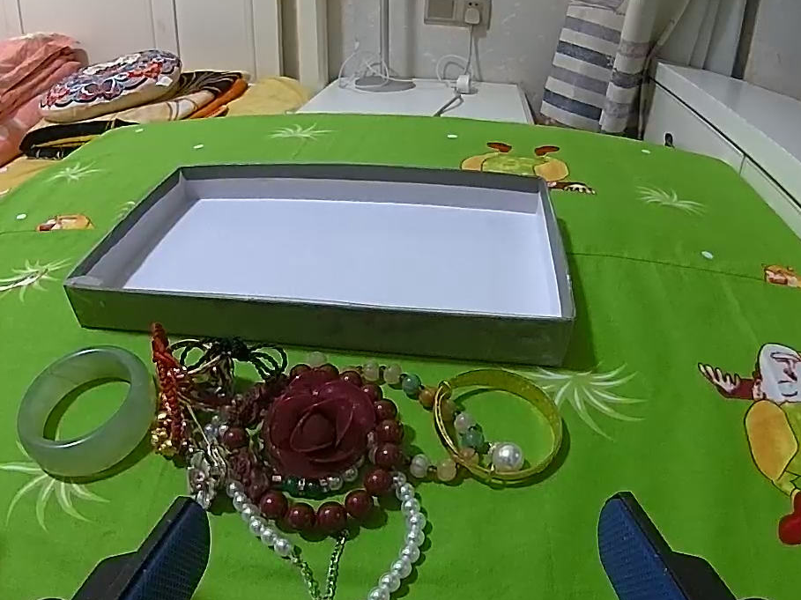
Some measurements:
the red rose near (321, 420) aperture needed: 1.6 in
depth to the grey box near (359, 257): 13.7 in
measured distance the white nightstand near (497, 102) to the red rose near (321, 420): 46.2 in
farther from camera (the white nightstand near (497, 102) vs the red rose near (321, 420)): the white nightstand
